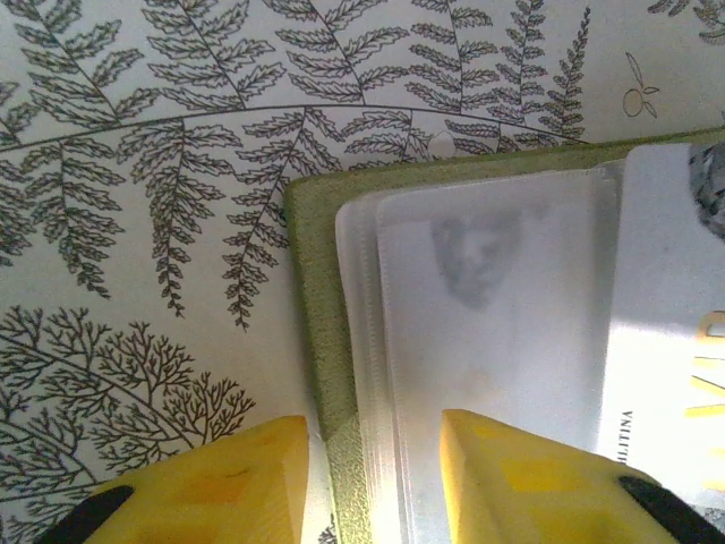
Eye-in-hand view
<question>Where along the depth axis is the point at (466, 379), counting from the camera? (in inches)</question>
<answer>The point at (466, 379) lies at roughly 4.1 inches from the camera.</answer>
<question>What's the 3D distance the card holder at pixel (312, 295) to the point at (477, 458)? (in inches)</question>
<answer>The distance of the card holder at pixel (312, 295) from the point at (477, 458) is about 1.7 inches.</answer>
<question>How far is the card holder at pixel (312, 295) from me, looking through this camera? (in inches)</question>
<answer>The range from the camera to the card holder at pixel (312, 295) is 3.6 inches.</answer>
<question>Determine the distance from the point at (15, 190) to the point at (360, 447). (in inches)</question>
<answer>The distance from the point at (15, 190) to the point at (360, 447) is 3.3 inches.</answer>
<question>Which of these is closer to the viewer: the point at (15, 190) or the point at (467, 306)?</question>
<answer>In this photo, of the point at (15, 190) and the point at (467, 306), the one closer to the camera is the point at (15, 190).</answer>
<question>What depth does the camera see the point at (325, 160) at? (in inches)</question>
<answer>The z-distance from the camera to the point at (325, 160) is 3.6 inches.</answer>
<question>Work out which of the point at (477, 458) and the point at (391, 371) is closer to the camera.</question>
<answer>Weighing the point at (477, 458) against the point at (391, 371) for camera distance, the nearer is the point at (477, 458).</answer>
